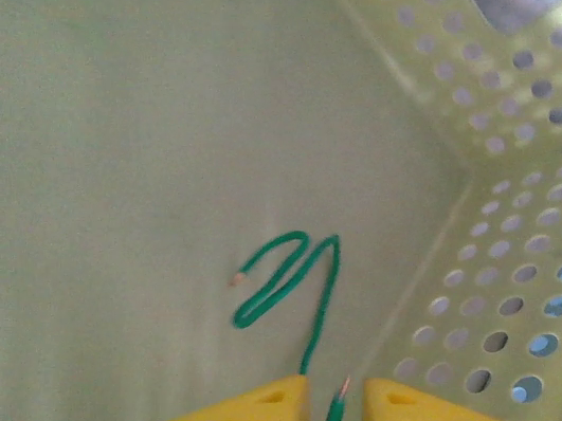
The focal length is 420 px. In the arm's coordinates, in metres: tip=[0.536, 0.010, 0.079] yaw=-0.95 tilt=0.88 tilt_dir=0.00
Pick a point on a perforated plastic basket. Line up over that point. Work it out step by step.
Perforated plastic basket: pixel (186, 126)
Spot straight below the gripper: (237, 377)
Error right in the image: about -0.025 m
Error up in the image: about 0.084 m
Image right, in the arm's axes = (cos(yaw), sin(yaw)) = (cos(-0.95), sin(-0.95)) = (0.582, -0.813)
Image up, in the arm's axes = (-sin(yaw), cos(yaw)) = (0.813, 0.582)
Move = error right * image right + error up * image up = -0.025 * (0.582, -0.813) + 0.084 * (0.813, 0.582) = (0.054, 0.069) m
Target = tip + move = (0.536, 0.010) + (0.054, 0.069) = (0.590, 0.079) m
Distance to move = sqrt(0.054^2 + 0.069^2) = 0.088 m
Already lined up (within 0.02 m)? 0.088 >= 0.02, so no
